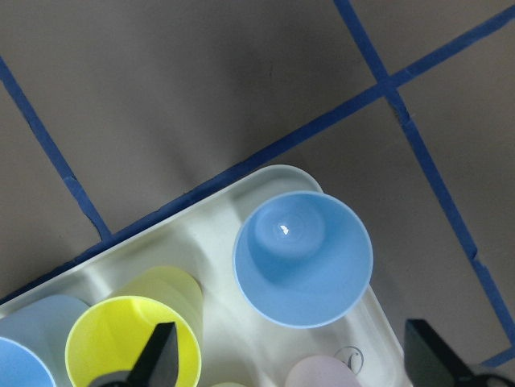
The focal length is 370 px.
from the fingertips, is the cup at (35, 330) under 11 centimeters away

no

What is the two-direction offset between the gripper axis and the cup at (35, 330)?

left 15.0 centimeters / down 3.2 centimeters

